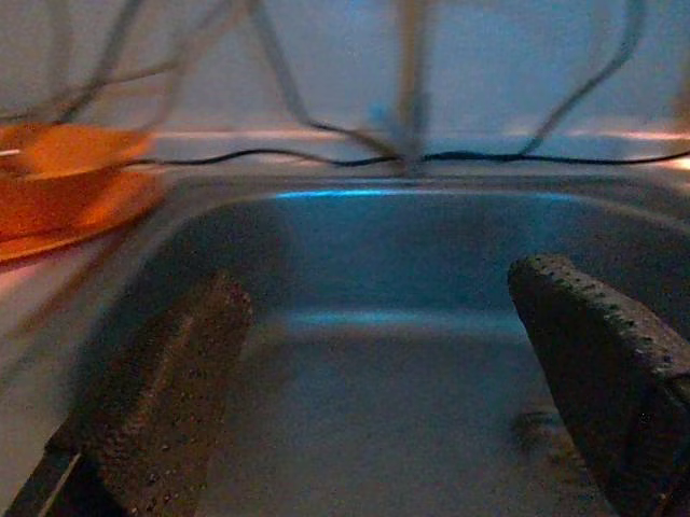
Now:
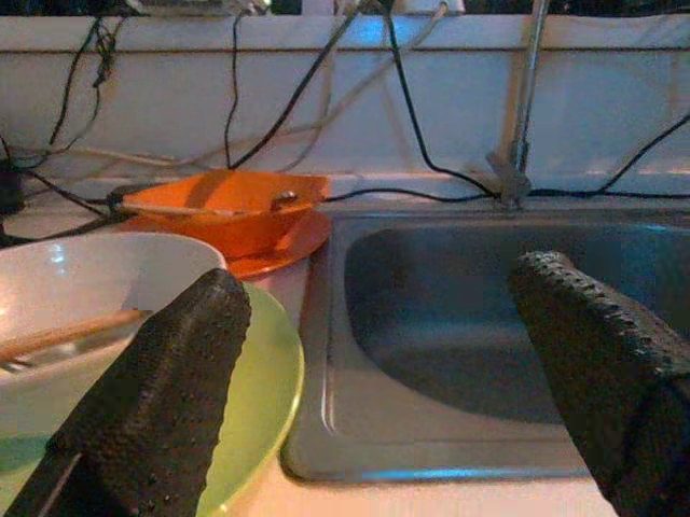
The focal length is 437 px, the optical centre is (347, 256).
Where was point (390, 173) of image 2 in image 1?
[271, 133]
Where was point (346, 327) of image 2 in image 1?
[87, 333]
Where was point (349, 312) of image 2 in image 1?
[119, 309]
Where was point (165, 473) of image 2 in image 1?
on the gripper
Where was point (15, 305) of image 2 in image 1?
out of view
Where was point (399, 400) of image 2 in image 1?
hidden
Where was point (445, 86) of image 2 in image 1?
[326, 24]
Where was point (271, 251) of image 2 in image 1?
[65, 226]
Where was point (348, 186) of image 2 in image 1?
[226, 147]
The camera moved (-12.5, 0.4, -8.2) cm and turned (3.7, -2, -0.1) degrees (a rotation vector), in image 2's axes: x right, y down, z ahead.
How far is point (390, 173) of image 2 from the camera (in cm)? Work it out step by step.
Match in image 1: (271, 133)
Lens distortion: small
Without the rotation = (271, 133) rotated by (-3.7, 2, 0.1) degrees = (288, 163)
Parallax in x = 288 - 390 = -102 px
Pixels from centre = 288 - 347 = -59 px
Depth = (focal length * move right - pixels from centre * move ahead) / parallax = (437 * (-12.5) - (-59) * (-8.2)) / (-102) = (-5462.5 - 483.8) / (-102) = -5946.3 / (-102) = 58.3 cm
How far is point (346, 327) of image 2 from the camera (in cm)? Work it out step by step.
Match in image 1: (87, 333)
Lens distortion: small
Without the rotation = (87, 333) rotated by (-3.7, 2, 0.1) degrees = (104, 360)
Parallax in x = 104 - 346 = -242 px
Pixels from centre = 104 - 347 = -243 px
Depth = (focal length * move right - pixels from centre * move ahead) / parallax = (437 * (-12.5) - (-243) * (-8.2)) / (-242) = (-5462.5 - 1992.6) / (-242) = -7455.1 / (-242) = 30.8 cm
